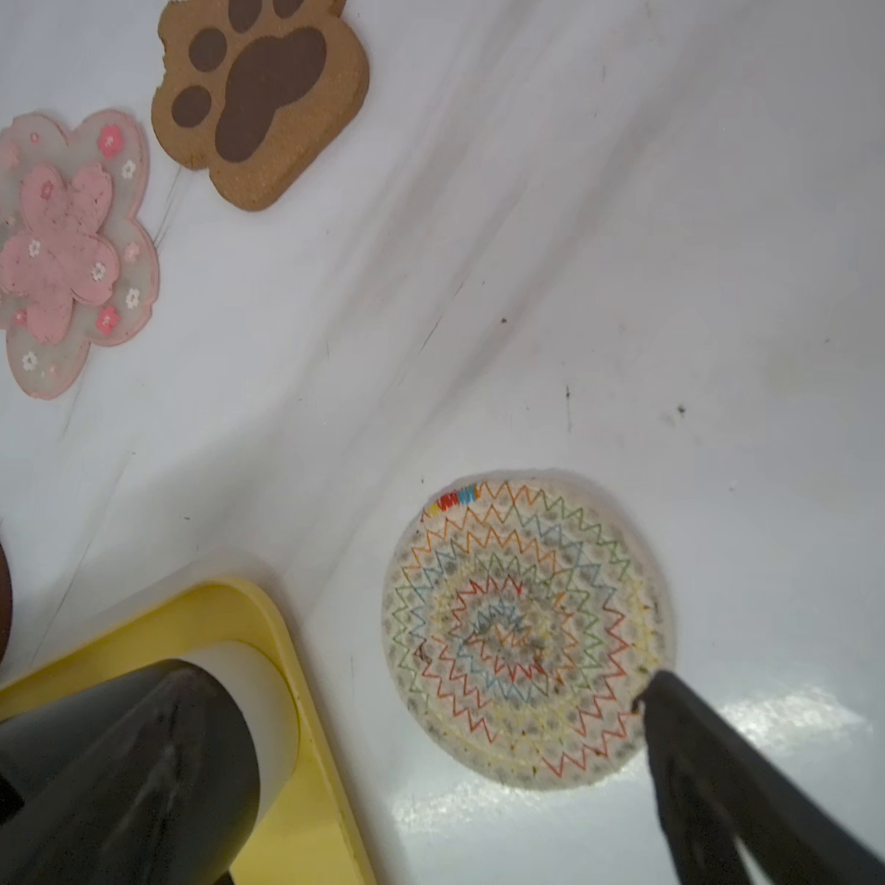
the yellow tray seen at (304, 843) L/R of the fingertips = Left.
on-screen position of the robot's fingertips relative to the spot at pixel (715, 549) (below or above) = Below.
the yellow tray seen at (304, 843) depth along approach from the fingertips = 51 mm.
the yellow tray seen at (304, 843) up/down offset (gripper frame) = 159 mm down.
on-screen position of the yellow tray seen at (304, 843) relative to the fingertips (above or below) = Below.
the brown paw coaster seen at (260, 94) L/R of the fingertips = Left.
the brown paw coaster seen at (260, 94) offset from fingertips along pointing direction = 208 mm.
